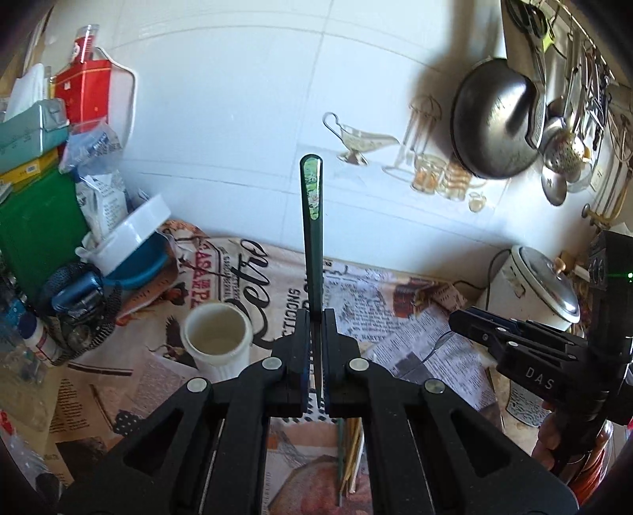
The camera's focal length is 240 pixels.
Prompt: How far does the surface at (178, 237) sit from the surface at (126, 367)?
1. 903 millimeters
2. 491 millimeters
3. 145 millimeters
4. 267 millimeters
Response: 4. 267 millimeters

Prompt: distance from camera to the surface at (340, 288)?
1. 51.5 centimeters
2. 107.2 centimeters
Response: 1. 51.5 centimeters

